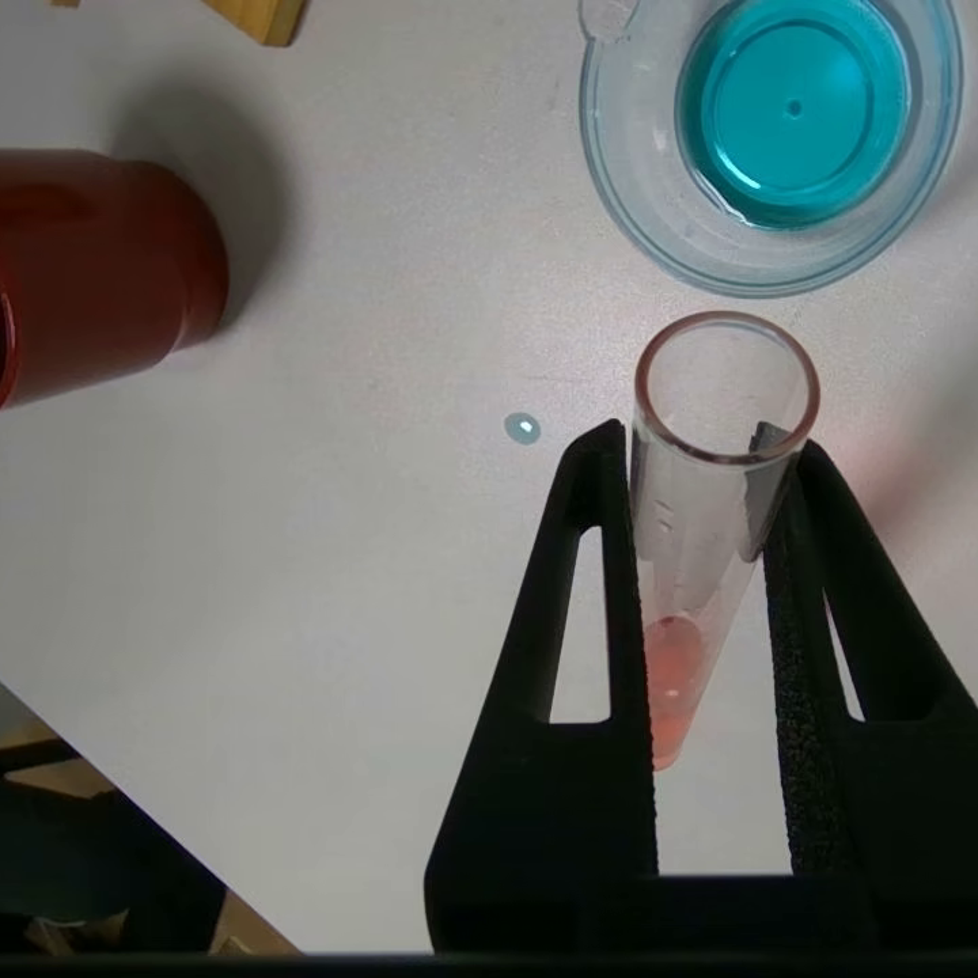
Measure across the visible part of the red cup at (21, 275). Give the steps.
True span ≈ 7.9 cm
Opposite edges: (16, 403), (26, 149)
Span in pixels = √((26 - 16)² + (403 - 149)²) = 254 px
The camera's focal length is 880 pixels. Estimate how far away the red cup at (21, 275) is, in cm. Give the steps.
Depth = focal length × true span / span in pixels = 880 × 7.9 / 254 = 27.4 cm
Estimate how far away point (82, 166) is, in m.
0.28
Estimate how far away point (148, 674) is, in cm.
43.1
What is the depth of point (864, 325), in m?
0.25
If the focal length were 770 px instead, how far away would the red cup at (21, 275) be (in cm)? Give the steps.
Depth = focal length × true span / span in pixels = 770 × 7.9 / 254 = 23.9 cm
